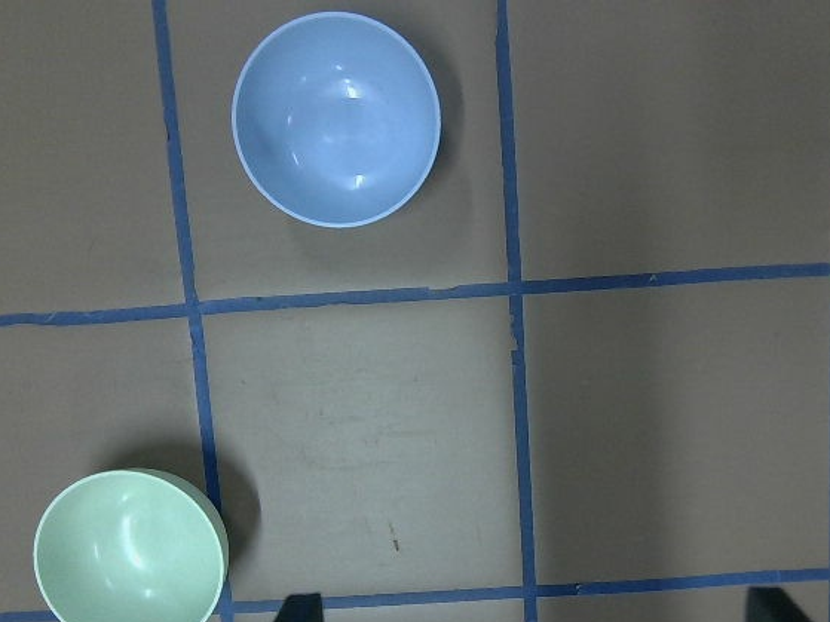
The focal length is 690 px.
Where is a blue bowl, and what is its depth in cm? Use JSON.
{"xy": [334, 119], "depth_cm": 48.6}
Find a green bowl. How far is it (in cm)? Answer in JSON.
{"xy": [128, 561], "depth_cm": 53.2}
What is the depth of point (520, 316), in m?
0.516
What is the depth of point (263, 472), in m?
0.534
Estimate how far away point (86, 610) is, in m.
0.503
